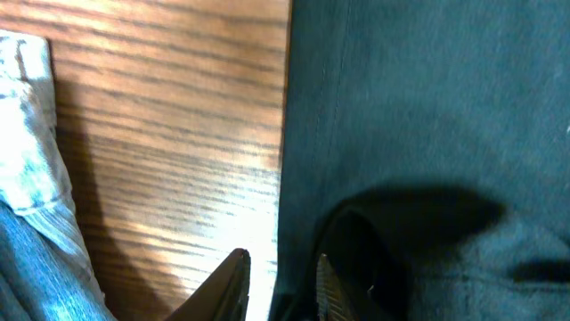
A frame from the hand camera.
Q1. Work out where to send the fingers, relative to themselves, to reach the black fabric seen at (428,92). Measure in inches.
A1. Right: 2.2 inches; up: 1.9 inches; forward: 1.5 inches.

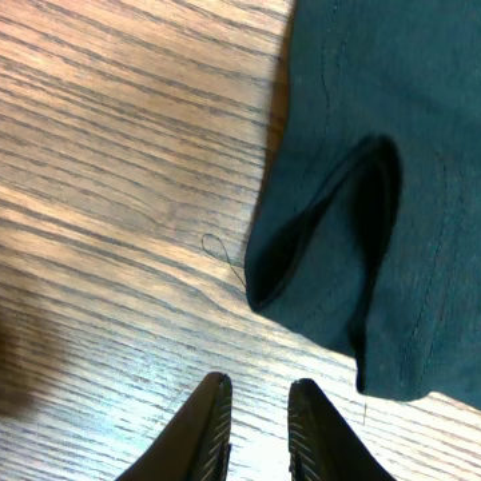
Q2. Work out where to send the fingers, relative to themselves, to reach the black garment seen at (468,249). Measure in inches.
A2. Right: 2.8 inches; up: 0.2 inches; forward: 2.5 inches.

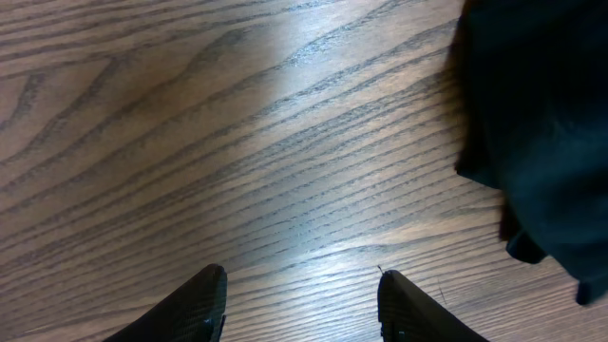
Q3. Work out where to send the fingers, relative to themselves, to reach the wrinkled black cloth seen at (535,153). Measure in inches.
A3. Right: 4.2 inches; up: 0.7 inches; forward: 2.4 inches.

